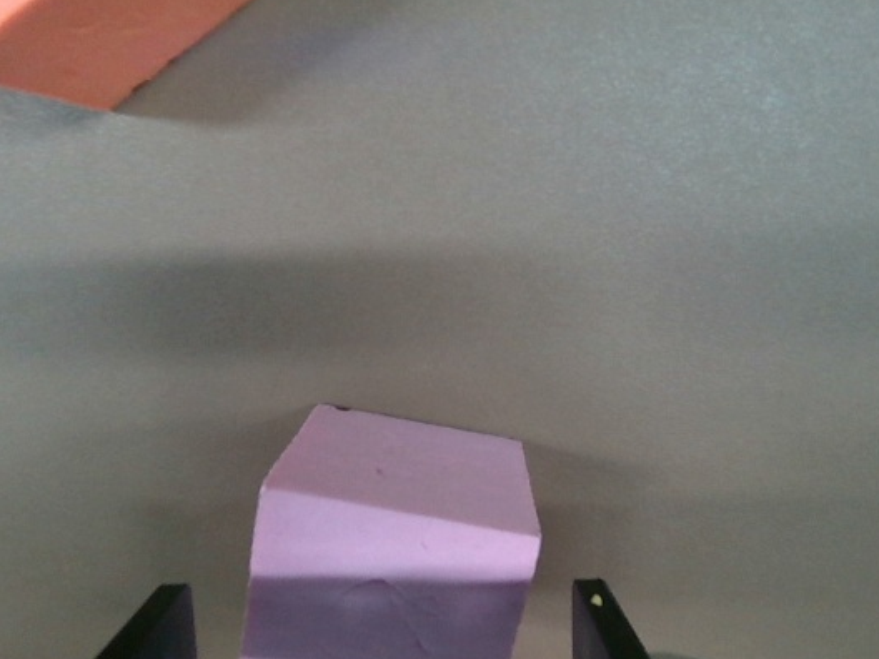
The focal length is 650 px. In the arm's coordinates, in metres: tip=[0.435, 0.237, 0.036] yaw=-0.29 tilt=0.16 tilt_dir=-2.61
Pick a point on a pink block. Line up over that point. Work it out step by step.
Pink block: at (398, 536)
Going straight down, the gripper lands at: (384, 589)
Gap right in the picture ≈ 0.007 m
Gap up in the picture ≈ 0.025 m
Picture right, in the arm's axes = (cos(yaw), sin(yaw)) = (cos(-0.29), sin(-0.29)) = (0.958, -0.286)
Picture up, in the arm's axes = (-sin(yaw), cos(yaw)) = (0.286, 0.958)
Move = gap right × picture right + gap up × picture up = 0.007 × (0.958, -0.286) + 0.025 × (0.286, 0.958) = (0.014, 0.022) m
New position = tip + move = (0.435, 0.237) + (0.014, 0.022) = (0.449, 0.259) m
Length of the move = √(0.014² + 0.022²) = 0.026 m
Already lined up (within 0.02 m)? 0.026 ≥ 0.02, so no
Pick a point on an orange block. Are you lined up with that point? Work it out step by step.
Orange block: at (65, 27)
Going straight down, the gripper lands at: (384, 589)
Gap right in the picture ≈ -0.066 m
Gap up in the picture ≈ 0.134 m
Picture right, in the arm's axes = (cos(yaw), sin(yaw)) = (cos(-0.29), sin(-0.29)) = (0.958, -0.286)
Picture up, in the arm's axes = (-sin(yaw), cos(yaw)) = (0.286, 0.958)
Move = gap right × picture right + gap up × picture up = -0.066 × (0.958, -0.286) + 0.134 × (0.286, 0.958) = (-0.025, 0.147) m
New position = tip + move = (0.435, 0.237) + (-0.025, 0.147) = (0.410, 0.384) m
Length of the move = √((-0.025)² + 0.147²) = 0.149 m
Lined up (within 0.02 m)? 0.149 ≥ 0.02, so no
